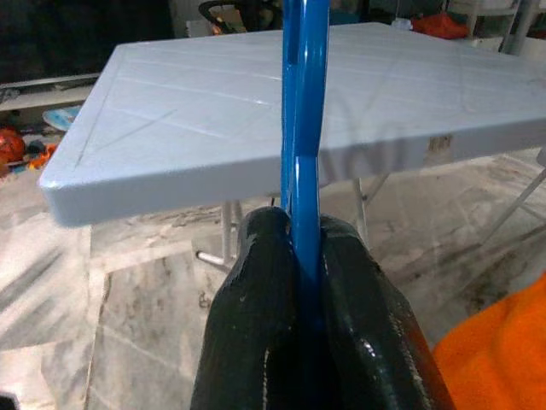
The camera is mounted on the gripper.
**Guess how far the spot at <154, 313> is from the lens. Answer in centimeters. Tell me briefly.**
The distance between the lens and the spot at <154, 313> is 104.4 centimeters.

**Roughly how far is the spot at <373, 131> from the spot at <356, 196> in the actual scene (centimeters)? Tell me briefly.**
The distance separating the spot at <373, 131> and the spot at <356, 196> is roughly 57.1 centimeters.

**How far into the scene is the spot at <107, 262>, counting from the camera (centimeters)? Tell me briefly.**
The camera is separated from the spot at <107, 262> by 122.3 centimeters.

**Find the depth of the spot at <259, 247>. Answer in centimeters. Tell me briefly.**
The spot at <259, 247> lies at roughly 7.4 centimeters from the camera.

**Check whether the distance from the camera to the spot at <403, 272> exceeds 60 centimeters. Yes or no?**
yes

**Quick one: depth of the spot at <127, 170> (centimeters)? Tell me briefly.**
Relative to the camera, the spot at <127, 170> sits at a depth of 31.1 centimeters.

